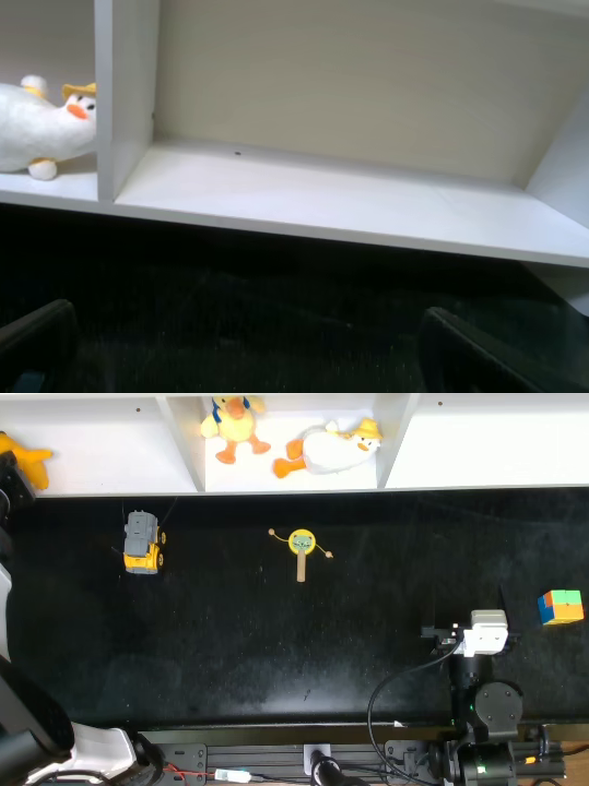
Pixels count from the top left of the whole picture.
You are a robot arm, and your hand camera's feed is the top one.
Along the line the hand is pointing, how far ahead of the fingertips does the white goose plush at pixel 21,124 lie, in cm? 23.2 cm
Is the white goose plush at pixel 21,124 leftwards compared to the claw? yes
